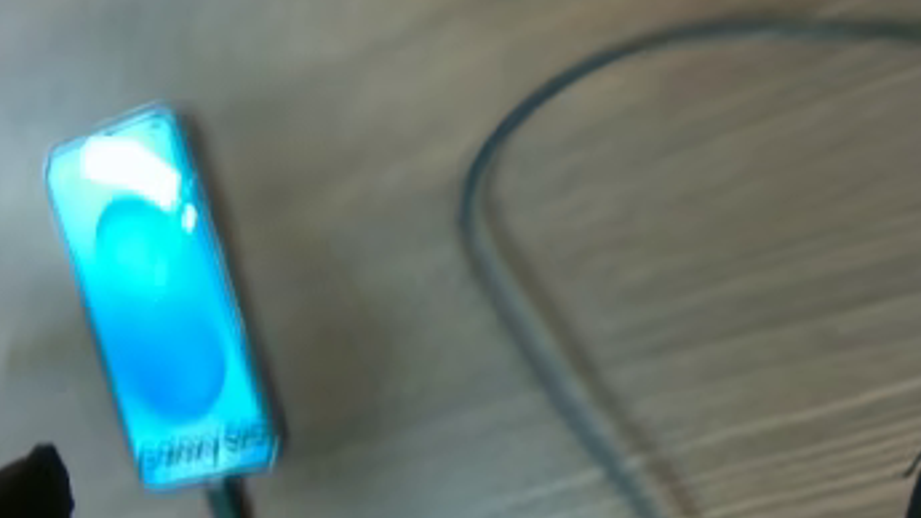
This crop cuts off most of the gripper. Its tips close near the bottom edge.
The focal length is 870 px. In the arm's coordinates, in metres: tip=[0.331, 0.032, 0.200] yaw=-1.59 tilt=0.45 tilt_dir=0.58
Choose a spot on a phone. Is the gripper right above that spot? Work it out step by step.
Phone: pixel (132, 206)
Where the gripper would land: (650, 253)
Error right in the picture ~ -0.205 m
Error up in the picture ~ 0.010 m
Picture right, in the arm's axes = (cos(yaw), sin(yaw)) = (cos(-1.59), sin(-1.59)) = (-0.019, -1.000)
Picture up, in the arm's axes = (-sin(yaw), cos(yaw)) = (1.000, -0.019)
Move = error right * picture right + error up * picture up = -0.205 * (-0.019, -1.000) + 0.010 * (1.000, -0.019) = (0.014, 0.205) m
Target = tip + move = (0.331, 0.032) + (0.014, 0.205) = (0.345, 0.237) m
Distance to move = sqrt(0.014**2 + 0.205**2) = 0.205 m
Lined up (within 0.02 m)? 0.205 >= 0.02, so no
